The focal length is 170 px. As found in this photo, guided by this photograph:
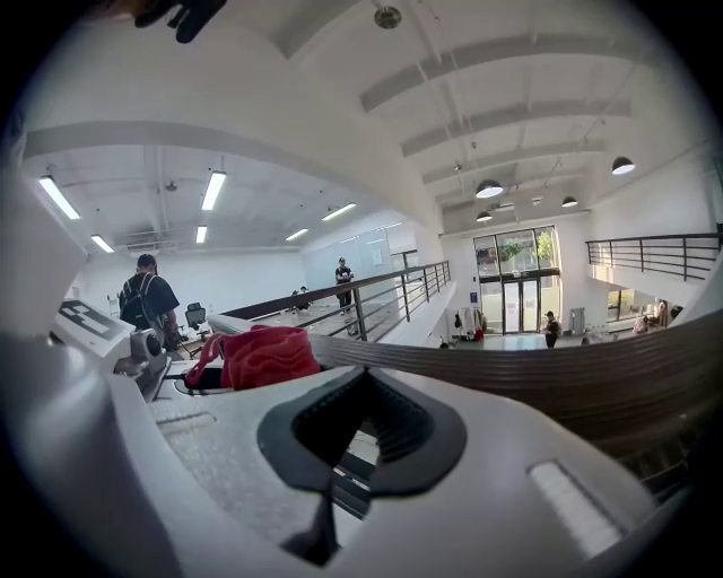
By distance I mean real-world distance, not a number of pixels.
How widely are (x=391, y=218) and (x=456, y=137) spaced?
2.722m

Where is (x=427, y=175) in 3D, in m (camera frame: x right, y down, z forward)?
(1.702, -3.074, 4.174)

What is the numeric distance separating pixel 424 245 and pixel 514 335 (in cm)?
569.3

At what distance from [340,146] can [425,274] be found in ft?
9.799

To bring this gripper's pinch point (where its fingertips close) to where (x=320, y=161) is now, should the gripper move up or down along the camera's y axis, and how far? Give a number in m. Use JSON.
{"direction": "up", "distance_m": 1.157}

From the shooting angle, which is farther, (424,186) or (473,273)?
(473,273)

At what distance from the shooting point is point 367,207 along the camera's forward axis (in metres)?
5.021

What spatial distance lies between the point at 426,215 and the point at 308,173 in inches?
146.15

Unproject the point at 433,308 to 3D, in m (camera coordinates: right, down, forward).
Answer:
(1.419, 0.518, 3.497)

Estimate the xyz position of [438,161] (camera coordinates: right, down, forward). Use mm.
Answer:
(1814, -3105, 3579)

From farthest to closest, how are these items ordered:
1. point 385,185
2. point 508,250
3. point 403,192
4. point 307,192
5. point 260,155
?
point 508,250, point 307,192, point 403,192, point 385,185, point 260,155

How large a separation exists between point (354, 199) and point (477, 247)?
5.184 m

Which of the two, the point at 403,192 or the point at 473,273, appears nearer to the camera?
the point at 403,192

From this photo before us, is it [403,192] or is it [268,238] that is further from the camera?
[268,238]

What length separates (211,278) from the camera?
443.9 centimetres

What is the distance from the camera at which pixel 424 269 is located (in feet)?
12.161

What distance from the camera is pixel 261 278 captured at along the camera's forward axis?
5.782 metres

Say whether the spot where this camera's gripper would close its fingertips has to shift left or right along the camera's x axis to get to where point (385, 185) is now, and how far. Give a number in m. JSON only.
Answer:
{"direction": "right", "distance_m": 0.292}

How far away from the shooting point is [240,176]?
2726mm

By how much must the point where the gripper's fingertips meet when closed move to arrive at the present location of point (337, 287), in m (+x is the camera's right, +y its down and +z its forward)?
(-0.266, -0.029, 1.436)

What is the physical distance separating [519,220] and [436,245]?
2.891 m

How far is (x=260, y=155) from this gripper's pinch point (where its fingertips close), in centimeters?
158.4

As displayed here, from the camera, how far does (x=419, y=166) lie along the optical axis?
377.4 cm

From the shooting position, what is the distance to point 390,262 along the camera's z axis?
491.4cm

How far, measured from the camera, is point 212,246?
166.72 inches

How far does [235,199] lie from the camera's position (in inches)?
134.99

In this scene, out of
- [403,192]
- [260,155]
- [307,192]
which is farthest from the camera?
[307,192]
